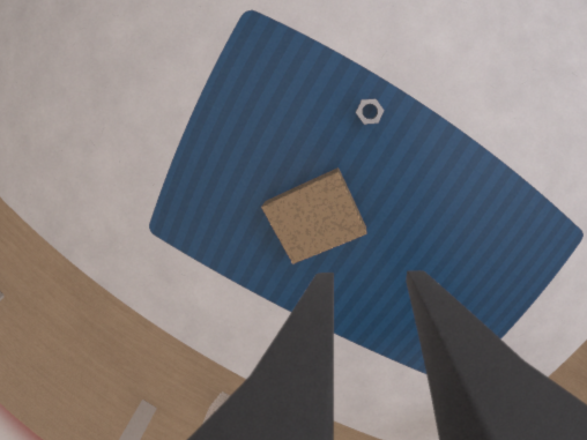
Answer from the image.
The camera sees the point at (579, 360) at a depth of 1396 millimetres.
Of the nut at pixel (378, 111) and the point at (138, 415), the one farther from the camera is the point at (138, 415).
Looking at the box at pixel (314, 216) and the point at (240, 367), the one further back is the point at (240, 367).
